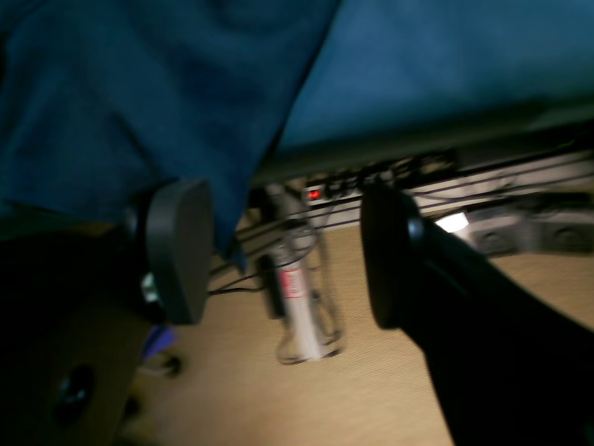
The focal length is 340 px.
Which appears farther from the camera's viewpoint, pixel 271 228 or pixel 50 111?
pixel 271 228

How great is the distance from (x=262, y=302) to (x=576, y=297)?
0.733 meters

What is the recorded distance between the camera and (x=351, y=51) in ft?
0.356

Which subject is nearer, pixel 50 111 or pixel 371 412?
pixel 50 111

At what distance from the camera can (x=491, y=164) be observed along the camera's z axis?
0.686 metres

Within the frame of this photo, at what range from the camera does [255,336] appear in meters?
1.020

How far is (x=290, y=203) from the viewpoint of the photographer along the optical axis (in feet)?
2.786

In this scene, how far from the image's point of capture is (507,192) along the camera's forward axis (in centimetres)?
68.7

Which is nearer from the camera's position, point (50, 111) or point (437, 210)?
point (50, 111)

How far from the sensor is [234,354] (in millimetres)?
1058

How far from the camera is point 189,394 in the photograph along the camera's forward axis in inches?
45.67

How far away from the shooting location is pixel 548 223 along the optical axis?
2.223ft

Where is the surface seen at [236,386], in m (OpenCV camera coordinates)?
(-0.194, 0.524, 1.076)

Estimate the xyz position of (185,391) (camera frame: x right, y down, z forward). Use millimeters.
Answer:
(-388, 585, 1163)

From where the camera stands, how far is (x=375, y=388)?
35.38 inches

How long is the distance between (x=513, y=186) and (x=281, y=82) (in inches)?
27.64

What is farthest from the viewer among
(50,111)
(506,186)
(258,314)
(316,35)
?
(258,314)

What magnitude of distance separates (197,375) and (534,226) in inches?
41.55

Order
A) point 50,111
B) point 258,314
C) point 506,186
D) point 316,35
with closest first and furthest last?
point 316,35, point 50,111, point 506,186, point 258,314

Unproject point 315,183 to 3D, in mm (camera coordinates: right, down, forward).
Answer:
(43, -95, 820)

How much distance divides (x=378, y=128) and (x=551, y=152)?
2.311 ft

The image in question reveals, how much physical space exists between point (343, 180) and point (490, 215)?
313 mm

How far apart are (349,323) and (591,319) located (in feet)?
1.647
